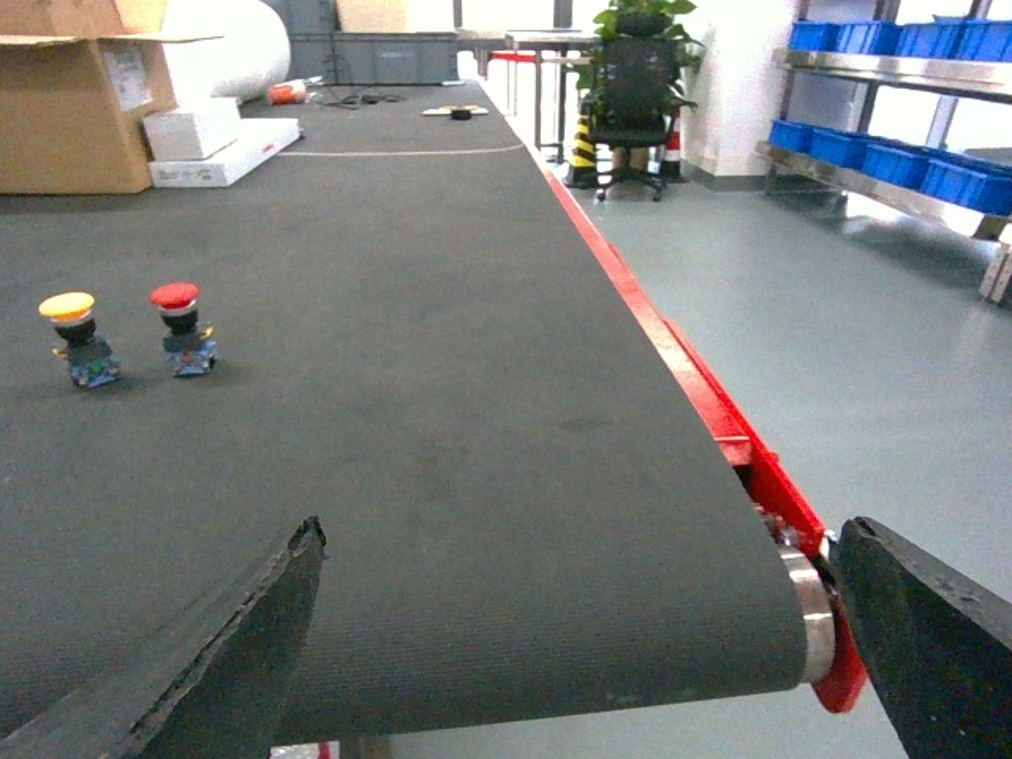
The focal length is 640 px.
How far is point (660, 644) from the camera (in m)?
0.37
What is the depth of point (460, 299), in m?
0.75
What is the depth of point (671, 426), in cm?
52.1
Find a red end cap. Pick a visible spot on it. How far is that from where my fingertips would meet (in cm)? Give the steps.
Where the fingertips would meet: at (574, 535), depth ≈ 10.1 cm
Red end cap: at (169, 296), depth ≈ 54.1 cm
Ahead = object depth - fingertip depth = 54.1 - 10.1 = 44.0 cm
Right of the fingertips ≈ -30.7 cm
Down from the fingertips ≈ -10.5 cm
Total distance = √(ahead² + right² + down²) = √(44.0² + (-30.7)² + (-10.5)²) = 54.7 cm
